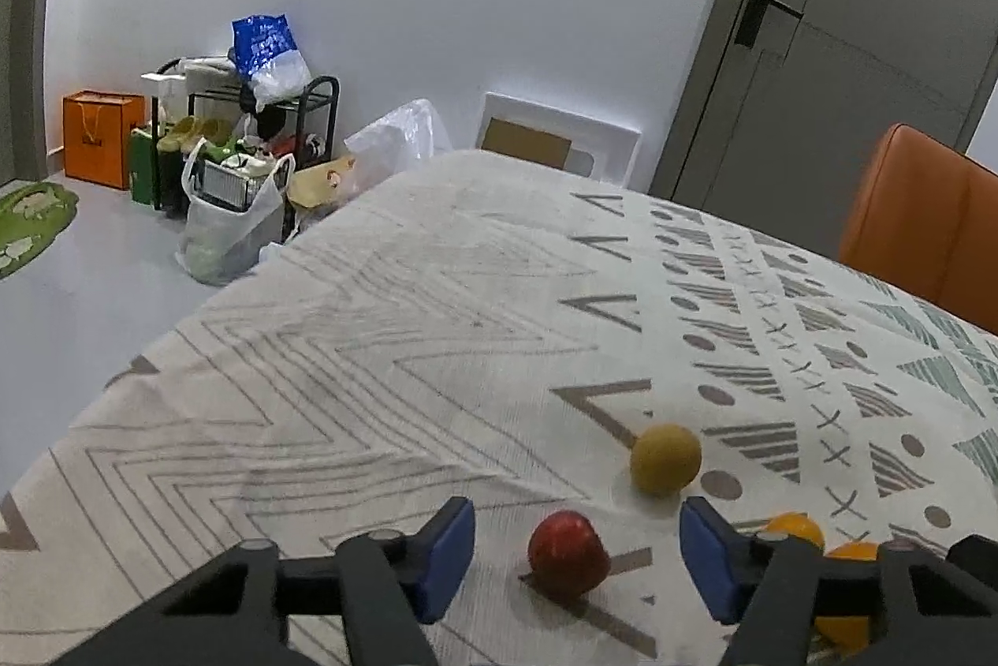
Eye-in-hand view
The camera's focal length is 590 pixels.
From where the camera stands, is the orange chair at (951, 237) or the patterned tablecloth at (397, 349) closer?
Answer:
the patterned tablecloth
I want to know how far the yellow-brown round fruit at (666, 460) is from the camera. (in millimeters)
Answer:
approximately 207 mm
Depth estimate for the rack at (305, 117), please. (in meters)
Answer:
approximately 1.415 m
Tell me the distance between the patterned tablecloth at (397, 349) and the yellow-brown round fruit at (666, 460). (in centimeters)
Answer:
approximately 11.5 cm
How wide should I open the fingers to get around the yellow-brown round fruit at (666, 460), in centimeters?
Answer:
approximately 2.7 cm
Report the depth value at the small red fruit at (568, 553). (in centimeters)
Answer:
approximately 16.0 cm
